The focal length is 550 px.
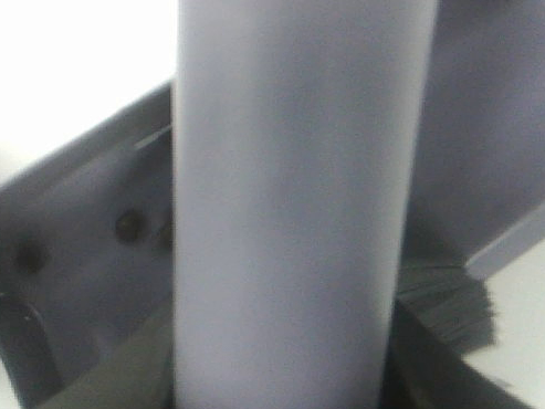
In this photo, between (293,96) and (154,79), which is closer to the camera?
(293,96)

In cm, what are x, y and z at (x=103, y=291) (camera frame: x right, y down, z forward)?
(-5.8, 2.9, 19.2)

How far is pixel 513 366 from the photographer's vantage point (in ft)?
0.518

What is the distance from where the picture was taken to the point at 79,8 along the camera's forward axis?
0.620 feet

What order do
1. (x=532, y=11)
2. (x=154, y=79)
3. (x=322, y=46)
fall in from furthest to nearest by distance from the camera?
(x=154, y=79) → (x=532, y=11) → (x=322, y=46)

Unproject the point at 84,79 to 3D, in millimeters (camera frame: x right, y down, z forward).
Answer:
(-65, -43, 189)

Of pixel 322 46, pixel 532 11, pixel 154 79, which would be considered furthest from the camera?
pixel 154 79

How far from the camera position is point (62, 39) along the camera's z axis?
19.1 cm

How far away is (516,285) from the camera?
15.8 cm

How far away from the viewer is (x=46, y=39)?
0.630ft

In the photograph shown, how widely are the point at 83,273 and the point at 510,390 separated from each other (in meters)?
0.138

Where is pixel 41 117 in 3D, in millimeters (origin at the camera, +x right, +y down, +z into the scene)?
(-80, -30, 193)

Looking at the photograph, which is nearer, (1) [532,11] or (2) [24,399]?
(1) [532,11]

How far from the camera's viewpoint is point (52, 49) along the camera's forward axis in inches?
7.54

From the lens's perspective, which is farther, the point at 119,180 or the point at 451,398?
the point at 119,180

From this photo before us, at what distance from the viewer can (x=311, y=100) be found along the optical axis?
6.4 centimetres

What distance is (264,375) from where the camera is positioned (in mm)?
76

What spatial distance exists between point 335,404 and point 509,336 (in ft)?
0.323

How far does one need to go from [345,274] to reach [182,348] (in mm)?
30

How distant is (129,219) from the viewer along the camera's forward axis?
0.190 m

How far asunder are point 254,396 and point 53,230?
13.7 centimetres

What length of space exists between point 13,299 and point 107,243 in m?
0.038

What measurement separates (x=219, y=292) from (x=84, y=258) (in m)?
0.129
